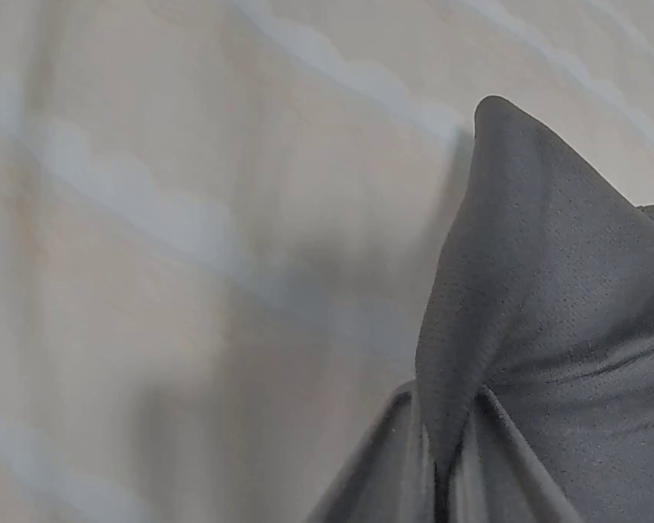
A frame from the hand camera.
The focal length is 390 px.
The point at column 120, row 470 appears at a camera distance of 98 millimetres.
The point at column 430, row 183 lies at a distance from the point at column 168, row 35 of about 102 millimetres.
Measured from the camera, the point at column 430, row 183 is 129 millimetres away.
The real-world distance between the point at column 236, row 478 and the point at column 325, row 376 is approximately 36 millimetres.
Judging by eye, the point at column 236, row 478 is 103 millimetres from the camera.
The point at column 92, row 51 is at a depth of 112 millimetres.
